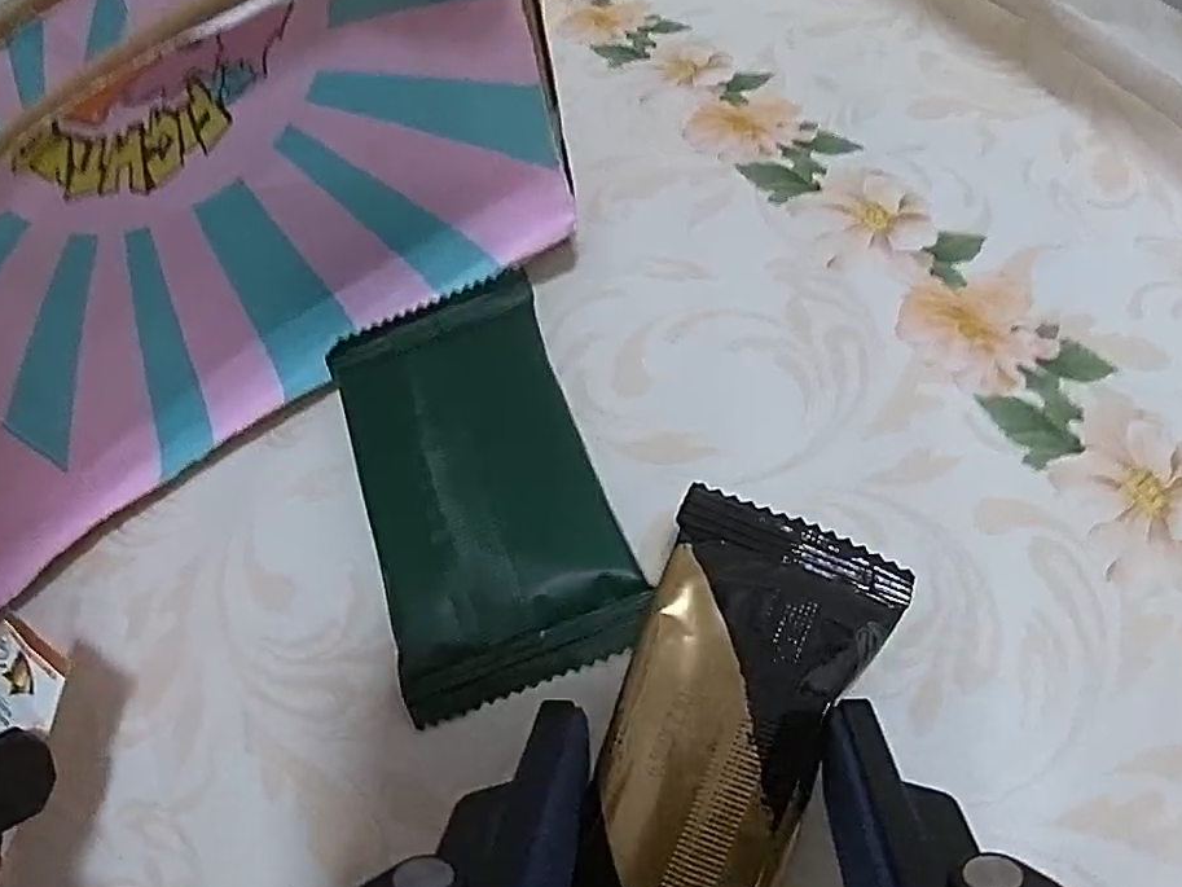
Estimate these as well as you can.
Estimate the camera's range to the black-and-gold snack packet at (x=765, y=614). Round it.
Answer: Approx. 12 centimeters.
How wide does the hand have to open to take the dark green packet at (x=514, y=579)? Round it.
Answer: Approx. 5 centimeters.
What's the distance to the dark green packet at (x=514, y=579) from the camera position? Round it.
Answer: Approx. 15 centimeters.
